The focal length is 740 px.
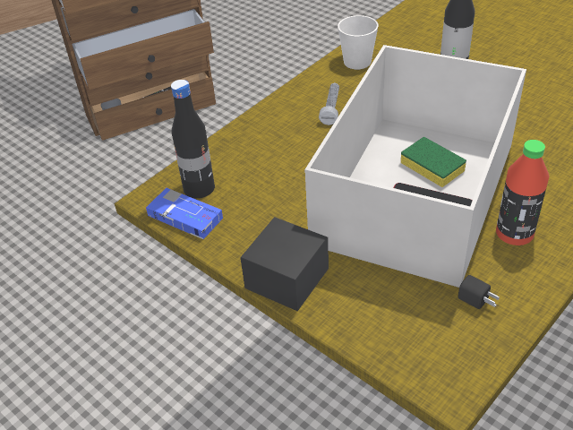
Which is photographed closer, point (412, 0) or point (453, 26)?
point (453, 26)

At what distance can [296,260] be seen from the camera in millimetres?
1133

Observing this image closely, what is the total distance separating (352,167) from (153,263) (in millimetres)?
1299

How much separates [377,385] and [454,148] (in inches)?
21.39

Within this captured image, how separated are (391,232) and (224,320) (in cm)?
125.5

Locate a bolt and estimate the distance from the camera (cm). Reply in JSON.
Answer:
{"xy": [329, 108], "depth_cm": 147.3}

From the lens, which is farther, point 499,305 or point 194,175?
point 194,175

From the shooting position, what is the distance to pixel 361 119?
1.347 meters

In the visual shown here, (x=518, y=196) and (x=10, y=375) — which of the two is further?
(x=10, y=375)

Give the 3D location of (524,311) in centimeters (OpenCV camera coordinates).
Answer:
(36.2, 14.7, 113.5)

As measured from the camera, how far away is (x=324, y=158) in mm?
1200

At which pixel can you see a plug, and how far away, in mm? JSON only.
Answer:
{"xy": [475, 292], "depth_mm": 1121}

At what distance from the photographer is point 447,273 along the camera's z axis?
116.6 centimetres

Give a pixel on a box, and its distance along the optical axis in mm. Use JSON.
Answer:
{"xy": [184, 213], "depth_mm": 1300}

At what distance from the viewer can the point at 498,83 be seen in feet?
4.380

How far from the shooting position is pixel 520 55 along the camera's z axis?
1.637m

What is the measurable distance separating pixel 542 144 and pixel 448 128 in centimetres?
33.0

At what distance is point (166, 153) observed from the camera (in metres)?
2.936

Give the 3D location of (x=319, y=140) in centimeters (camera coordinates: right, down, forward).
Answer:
(6.5, -14.8, 146.3)

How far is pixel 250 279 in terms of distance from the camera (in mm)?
1170
